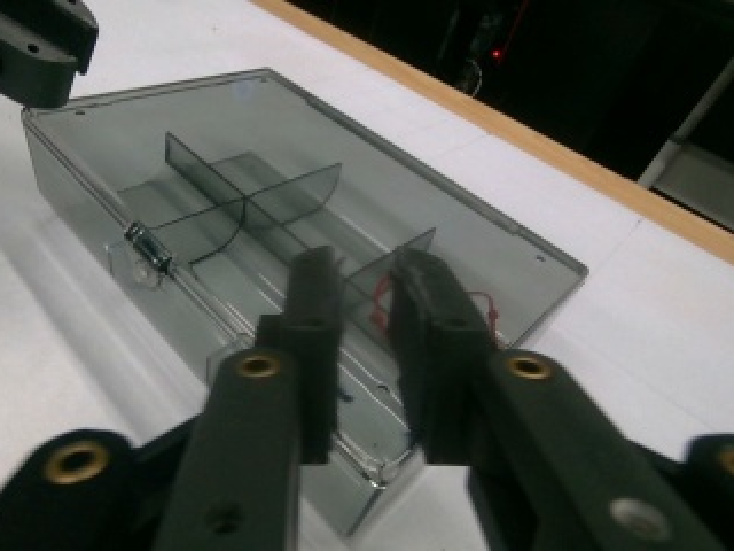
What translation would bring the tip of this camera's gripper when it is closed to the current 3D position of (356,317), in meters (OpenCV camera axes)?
(-0.004, 0.010, 0.081)

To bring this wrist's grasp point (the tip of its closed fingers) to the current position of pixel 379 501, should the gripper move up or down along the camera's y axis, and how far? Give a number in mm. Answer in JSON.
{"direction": "down", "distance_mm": 49}

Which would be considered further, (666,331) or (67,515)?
(666,331)

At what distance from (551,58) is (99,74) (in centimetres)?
166.1

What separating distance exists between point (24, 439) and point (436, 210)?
17.2 cm

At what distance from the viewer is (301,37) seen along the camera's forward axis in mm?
446

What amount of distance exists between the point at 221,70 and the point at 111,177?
0.567ft

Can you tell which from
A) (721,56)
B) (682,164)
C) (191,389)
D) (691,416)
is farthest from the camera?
(682,164)

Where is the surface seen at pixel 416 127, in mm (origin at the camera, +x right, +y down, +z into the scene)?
(35, -106, 362)

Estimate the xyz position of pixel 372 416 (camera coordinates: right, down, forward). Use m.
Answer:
(0.002, 0.048, 0.172)

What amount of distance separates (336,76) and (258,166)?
0.532 ft

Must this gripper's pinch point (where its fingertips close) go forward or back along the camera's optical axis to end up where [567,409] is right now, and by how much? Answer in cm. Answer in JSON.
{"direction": "back", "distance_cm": 4.9}

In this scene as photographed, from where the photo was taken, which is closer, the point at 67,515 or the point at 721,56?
the point at 67,515

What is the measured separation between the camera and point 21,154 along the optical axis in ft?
0.753

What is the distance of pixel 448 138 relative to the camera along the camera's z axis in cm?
36.1

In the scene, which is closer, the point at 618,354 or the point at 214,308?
the point at 214,308

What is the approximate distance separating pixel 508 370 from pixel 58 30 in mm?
183

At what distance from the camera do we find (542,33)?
5.530 ft

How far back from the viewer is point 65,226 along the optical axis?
0.203 metres

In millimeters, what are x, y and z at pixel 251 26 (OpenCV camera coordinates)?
(-104, -224, 439)

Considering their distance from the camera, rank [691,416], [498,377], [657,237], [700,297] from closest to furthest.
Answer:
[498,377], [691,416], [700,297], [657,237]

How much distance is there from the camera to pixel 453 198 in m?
0.213

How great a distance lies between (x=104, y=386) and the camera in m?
0.155

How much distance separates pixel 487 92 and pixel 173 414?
1.986 metres

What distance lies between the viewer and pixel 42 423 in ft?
0.463

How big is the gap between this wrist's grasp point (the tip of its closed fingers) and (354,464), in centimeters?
3.6

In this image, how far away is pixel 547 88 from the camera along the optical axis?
169.0 cm
